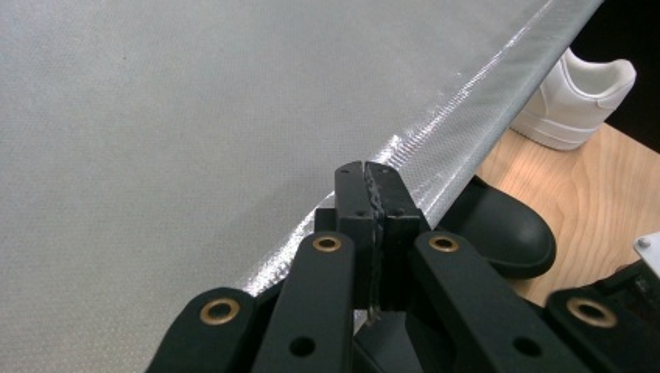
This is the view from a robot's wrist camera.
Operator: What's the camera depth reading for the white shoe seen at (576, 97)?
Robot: 37.1 cm
